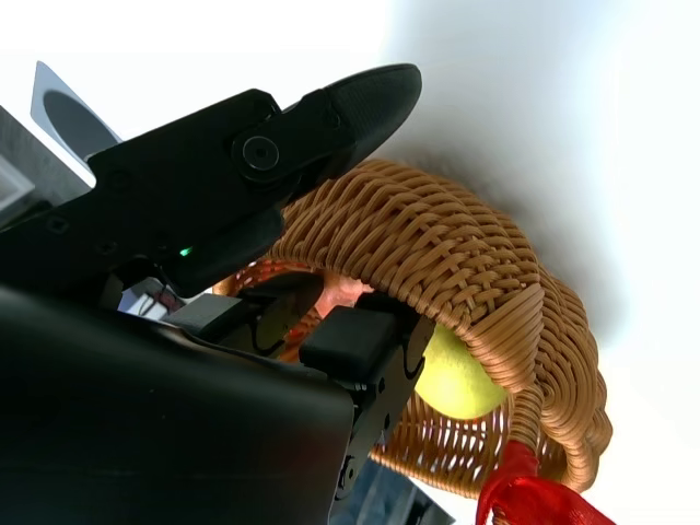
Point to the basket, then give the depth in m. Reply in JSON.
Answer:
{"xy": [459, 263], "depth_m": 0.132}

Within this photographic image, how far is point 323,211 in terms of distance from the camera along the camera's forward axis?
0.142 metres

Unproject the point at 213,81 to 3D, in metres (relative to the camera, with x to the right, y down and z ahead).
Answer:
(-0.070, -0.093, 0.216)

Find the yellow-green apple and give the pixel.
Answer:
[459,378]

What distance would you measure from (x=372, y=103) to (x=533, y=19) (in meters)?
0.087

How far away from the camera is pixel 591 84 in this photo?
0.146 metres

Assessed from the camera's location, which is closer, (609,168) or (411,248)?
(411,248)

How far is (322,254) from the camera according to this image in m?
0.138

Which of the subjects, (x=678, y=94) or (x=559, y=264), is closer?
(x=678, y=94)

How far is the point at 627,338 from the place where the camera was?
0.220 meters

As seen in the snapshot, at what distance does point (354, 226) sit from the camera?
13.7 centimetres

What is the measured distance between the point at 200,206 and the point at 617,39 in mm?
139

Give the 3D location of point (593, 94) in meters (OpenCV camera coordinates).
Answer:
(0.083, -0.059, 0.148)

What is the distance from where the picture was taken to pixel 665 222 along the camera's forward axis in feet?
0.552

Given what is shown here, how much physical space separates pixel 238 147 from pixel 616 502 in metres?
0.434

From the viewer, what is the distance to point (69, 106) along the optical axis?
289 millimetres

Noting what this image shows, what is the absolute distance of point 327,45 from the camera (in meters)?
0.176

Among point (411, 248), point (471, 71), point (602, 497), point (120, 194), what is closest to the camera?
point (120, 194)

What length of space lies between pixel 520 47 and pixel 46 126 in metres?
0.341
